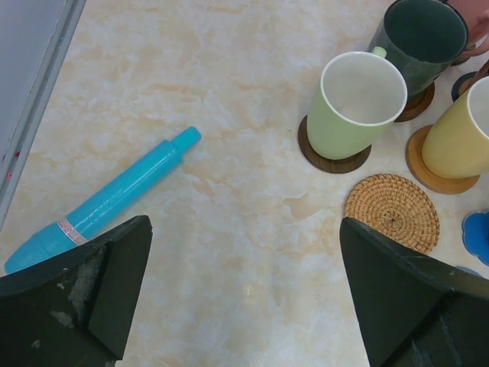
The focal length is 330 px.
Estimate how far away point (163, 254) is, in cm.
35.4
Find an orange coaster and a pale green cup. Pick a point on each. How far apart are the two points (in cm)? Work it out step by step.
Orange coaster: at (443, 185), depth ≈ 38.2 cm
Pale green cup: at (357, 105), depth ≈ 36.1 cm
Offset in the image plane ≈ 13.9 cm
Depth offset = 38.2 - 36.1 = 2.1 cm
Distance = √(offset in the image plane² + depth offset²) = √(13.9² + 2.1²) = 14.1 cm
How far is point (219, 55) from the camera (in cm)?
44.0
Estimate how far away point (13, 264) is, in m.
0.30
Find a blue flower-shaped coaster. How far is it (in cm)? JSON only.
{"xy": [479, 222], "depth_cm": 37.4}
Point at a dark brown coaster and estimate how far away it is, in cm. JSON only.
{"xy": [420, 101], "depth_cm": 41.4}
